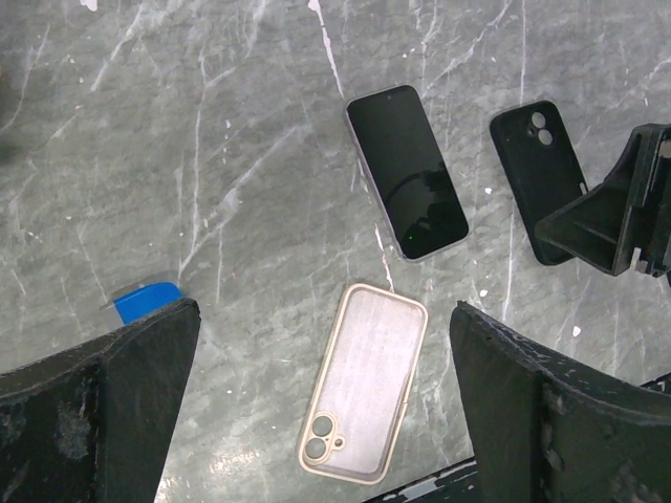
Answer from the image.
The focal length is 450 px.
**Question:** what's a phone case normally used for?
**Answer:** It protects a phone from scratches and drops.

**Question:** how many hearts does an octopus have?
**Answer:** An octopus has three hearts.

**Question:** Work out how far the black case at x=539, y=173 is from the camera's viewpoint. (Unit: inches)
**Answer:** 17.0

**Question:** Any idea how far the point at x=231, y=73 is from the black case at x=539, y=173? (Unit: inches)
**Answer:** 11.7

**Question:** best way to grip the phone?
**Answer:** Gently by its side edges, avoiding pressure on the screen.

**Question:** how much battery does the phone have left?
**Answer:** Can't tell from the photo, since its screen is dark.

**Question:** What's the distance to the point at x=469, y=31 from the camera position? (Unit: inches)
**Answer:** 17.0

